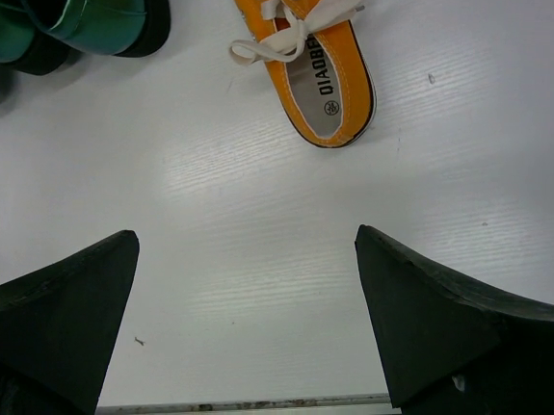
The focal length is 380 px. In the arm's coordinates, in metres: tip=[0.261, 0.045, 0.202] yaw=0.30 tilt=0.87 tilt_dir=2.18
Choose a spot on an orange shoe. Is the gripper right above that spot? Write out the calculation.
Orange shoe: at (297, 10)
Spot straight below the gripper: (326, 197)
Offset right in the image ≈ -0.006 m
Offset up in the image ≈ 0.127 m
Image right, in the arm's axes = (cos(yaw), sin(yaw)) = (cos(0.30), sin(0.30)) = (0.955, 0.296)
Image up, in the arm's axes = (-sin(yaw), cos(yaw)) = (-0.296, 0.955)
Move = offset right · image right + offset up · image up = -0.006 · (0.955, 0.296) + 0.127 · (-0.296, 0.955) = (-0.043, 0.120) m
Target = tip + move = (0.261, 0.045) + (-0.043, 0.120) = (0.218, 0.165) m
Length of the move = √((-0.043)² + 0.120²) = 0.127 m
Lined up (within 0.02 m)? 0.127 ≥ 0.02, so no
